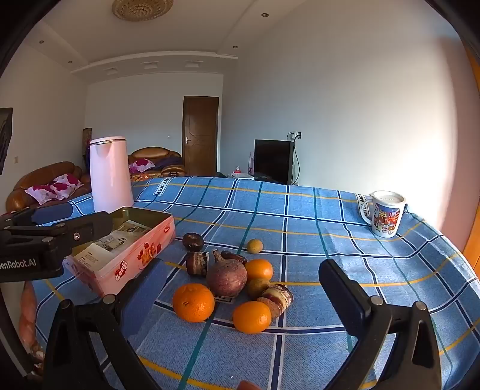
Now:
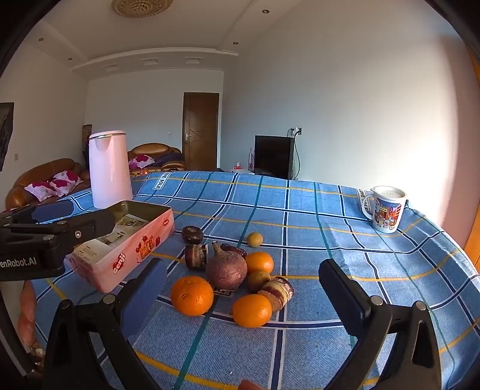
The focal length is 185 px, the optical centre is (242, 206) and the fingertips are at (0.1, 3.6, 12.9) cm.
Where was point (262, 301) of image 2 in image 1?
[261, 308]
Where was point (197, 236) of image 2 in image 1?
[198, 243]
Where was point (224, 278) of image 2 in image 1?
[224, 285]
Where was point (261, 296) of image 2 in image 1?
[260, 303]
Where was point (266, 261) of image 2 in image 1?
[266, 268]
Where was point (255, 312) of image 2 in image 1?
[255, 318]
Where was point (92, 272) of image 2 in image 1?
[94, 280]
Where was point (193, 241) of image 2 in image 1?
[194, 248]
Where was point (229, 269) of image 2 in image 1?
[229, 276]
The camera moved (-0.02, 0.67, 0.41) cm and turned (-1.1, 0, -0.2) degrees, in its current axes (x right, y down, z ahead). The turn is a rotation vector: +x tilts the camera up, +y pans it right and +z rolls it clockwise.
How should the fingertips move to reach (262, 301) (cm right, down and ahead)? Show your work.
In image 1: (261, 308)
Lens distortion: too large to triangulate
Estimated depth ≈ 16.0 cm
Right of the camera ≈ 1.9 cm
Down from the camera ≈ 9.1 cm
From the fingertips = (right, down, depth) − fingertips = (1.9, 9.1, 16.0) − (0.1, 3.6, 12.9) = (1.8, 5.5, 3.1) cm
If I closed now, would that point be between the fingertips? no
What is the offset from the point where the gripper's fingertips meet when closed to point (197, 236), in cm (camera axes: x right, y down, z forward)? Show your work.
In image 1: (198, 243)
Lens distortion: small
Without the rotation = (198, 243) rotated by (1.1, 0, 0.2) degrees = (198, 239)
Disparity in y = 239 − 236 = 3 px, too small to triangulate
Estimated depth ≈ 29.8 cm
Right of the camera ≈ -7.4 cm
Down from the camera ≈ 5.0 cm
From the fingertips = (right, down, depth) − fingertips = (-7.4, 5.0, 29.8) − (0.1, 3.6, 12.9) = (-7.5, 1.4, 16.9) cm
If I closed now, would that point be between the fingertips? no
